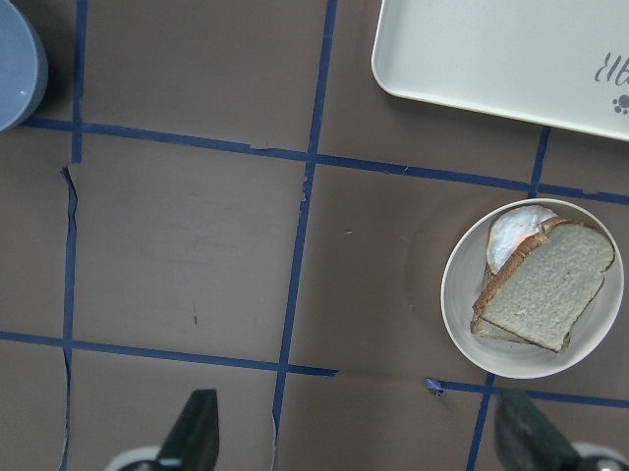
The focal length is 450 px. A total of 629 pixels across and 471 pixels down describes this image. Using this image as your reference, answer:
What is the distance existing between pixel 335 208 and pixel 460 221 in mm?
137

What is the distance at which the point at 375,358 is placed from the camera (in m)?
0.521

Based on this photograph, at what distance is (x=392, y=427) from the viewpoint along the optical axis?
538mm

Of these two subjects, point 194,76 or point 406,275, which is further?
point 406,275

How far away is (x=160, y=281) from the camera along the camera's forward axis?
19.59 inches

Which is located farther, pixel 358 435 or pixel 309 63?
pixel 358 435

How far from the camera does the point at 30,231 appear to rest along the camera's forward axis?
0.483 m

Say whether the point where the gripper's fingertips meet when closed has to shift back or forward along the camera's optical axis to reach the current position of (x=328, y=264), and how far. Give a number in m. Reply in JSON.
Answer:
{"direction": "forward", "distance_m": 0.339}

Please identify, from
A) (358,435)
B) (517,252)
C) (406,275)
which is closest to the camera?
(517,252)

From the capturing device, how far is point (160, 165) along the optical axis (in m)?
0.475

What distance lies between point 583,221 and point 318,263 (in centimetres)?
28.6

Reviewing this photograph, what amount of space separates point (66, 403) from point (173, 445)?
502 mm

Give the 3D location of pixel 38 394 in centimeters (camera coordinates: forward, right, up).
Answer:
(51.8, -32.1, -18.4)

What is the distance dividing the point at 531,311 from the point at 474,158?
17.2 centimetres

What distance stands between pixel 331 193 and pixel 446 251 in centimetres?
14.2

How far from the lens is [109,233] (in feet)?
1.595

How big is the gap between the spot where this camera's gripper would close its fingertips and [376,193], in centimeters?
34.5

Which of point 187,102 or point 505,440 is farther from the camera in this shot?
point 187,102

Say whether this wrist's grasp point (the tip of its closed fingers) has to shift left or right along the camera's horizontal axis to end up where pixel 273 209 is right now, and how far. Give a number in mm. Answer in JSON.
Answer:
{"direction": "left", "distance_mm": 60}

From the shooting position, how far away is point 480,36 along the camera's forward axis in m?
0.459

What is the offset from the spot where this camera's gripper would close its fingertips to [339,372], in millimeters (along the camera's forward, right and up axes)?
(363, 12, -100)

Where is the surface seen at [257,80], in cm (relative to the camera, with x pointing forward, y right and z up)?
(46.2, -6.3, 15.7)

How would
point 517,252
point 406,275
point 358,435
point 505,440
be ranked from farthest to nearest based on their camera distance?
point 358,435
point 406,275
point 517,252
point 505,440

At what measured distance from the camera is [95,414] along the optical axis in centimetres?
52.5

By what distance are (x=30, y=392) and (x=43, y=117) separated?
31.0cm

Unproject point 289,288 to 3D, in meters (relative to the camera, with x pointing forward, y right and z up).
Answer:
(0.503, -0.033, -0.060)

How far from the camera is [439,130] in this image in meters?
0.476
